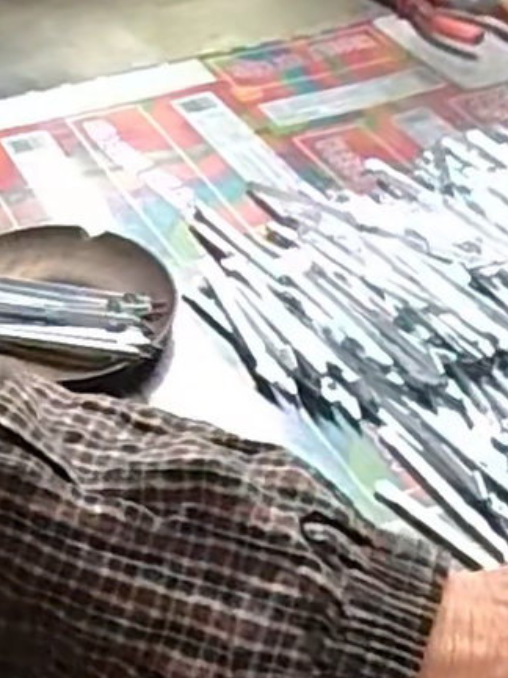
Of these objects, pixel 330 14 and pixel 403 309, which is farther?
pixel 330 14

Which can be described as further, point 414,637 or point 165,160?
point 165,160

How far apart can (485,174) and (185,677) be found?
0.36 metres

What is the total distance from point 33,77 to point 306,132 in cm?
19.4

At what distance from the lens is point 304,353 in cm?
45.2

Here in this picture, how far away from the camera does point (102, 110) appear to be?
2.064ft

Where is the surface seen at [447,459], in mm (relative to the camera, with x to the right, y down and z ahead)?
(79, 51, 410)

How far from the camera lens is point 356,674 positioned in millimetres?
266

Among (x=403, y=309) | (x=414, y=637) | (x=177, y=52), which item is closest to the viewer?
(x=414, y=637)

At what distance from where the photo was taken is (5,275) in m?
0.48

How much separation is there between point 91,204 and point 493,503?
0.28 metres

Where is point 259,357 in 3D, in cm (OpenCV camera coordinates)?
(0.2, 0.9, 45.6)

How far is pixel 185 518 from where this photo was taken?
10.84 inches

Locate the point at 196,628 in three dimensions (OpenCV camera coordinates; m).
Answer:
(-0.016, 0.082, 0.268)

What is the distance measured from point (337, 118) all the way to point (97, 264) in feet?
0.72

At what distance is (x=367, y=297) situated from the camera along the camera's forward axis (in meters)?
0.47

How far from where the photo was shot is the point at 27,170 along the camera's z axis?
582 mm

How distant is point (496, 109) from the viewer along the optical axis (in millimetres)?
659

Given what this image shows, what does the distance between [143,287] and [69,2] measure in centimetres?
36.0

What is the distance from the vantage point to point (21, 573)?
10.37 inches

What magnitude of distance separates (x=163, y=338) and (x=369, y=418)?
0.10 metres

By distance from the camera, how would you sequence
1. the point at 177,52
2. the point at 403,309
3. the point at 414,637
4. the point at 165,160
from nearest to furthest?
1. the point at 414,637
2. the point at 403,309
3. the point at 165,160
4. the point at 177,52
